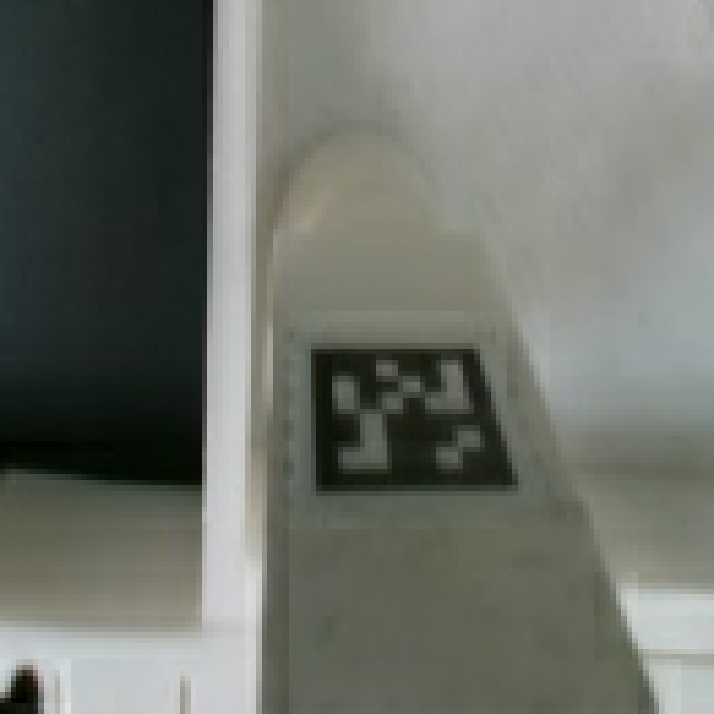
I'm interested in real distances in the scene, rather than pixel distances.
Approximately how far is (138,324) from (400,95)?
0.170ft

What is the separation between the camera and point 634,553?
151 mm

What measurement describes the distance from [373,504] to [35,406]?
92mm

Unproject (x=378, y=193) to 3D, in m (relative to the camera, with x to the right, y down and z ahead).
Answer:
(0.004, -0.015, 0.139)

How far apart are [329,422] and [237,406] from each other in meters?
0.036

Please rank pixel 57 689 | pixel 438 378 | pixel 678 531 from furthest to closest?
1. pixel 678 531
2. pixel 57 689
3. pixel 438 378

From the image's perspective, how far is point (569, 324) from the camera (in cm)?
16.1

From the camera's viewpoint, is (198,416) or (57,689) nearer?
(57,689)

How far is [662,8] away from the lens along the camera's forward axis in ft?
0.493

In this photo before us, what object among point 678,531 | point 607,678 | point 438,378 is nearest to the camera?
point 607,678

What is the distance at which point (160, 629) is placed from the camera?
14.1cm

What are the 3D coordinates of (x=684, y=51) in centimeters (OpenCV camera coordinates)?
(5.8, -3.0, 15.2)

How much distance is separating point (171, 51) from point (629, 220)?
3.29 inches

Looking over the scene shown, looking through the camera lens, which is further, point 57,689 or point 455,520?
point 57,689

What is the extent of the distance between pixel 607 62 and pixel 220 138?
72 millimetres

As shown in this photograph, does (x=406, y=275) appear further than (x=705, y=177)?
No

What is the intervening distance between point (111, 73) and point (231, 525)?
48mm

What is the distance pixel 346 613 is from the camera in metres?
0.074

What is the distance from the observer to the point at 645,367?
0.164m

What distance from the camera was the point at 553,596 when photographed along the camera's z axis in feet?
0.246

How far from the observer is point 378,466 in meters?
0.088

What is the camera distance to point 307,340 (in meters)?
0.106

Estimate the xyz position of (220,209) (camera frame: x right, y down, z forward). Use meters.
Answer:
(-0.019, -0.012, 0.120)
